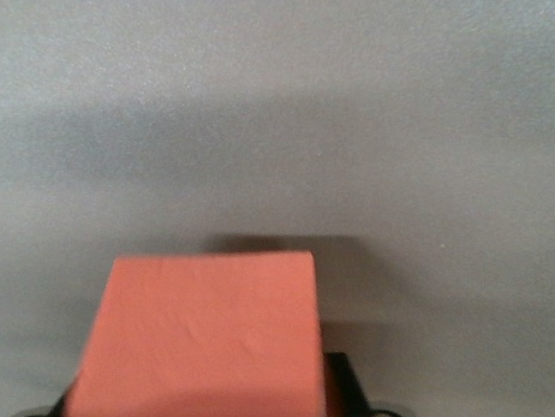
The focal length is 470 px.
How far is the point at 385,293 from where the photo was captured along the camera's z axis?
17.6cm

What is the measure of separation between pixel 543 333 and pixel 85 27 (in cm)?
19.8

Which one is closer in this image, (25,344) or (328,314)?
(328,314)

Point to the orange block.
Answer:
(200, 357)

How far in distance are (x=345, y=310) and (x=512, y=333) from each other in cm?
5.9

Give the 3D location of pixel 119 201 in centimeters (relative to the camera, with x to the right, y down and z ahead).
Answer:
(-6.6, -0.3, 18.9)

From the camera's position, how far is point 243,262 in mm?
141

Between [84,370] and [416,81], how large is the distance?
13.1 centimetres

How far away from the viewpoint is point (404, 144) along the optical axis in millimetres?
160

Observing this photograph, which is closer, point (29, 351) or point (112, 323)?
point (112, 323)

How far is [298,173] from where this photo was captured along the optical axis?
0.17 metres

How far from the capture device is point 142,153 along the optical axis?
0.594 feet

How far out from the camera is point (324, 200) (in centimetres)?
17.1

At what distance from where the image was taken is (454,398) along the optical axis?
0.18 m

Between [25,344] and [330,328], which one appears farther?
[25,344]

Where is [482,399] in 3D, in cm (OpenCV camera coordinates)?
(7.7, 7.2, 17.9)

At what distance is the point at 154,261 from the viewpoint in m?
0.14

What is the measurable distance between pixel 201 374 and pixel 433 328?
0.10 m
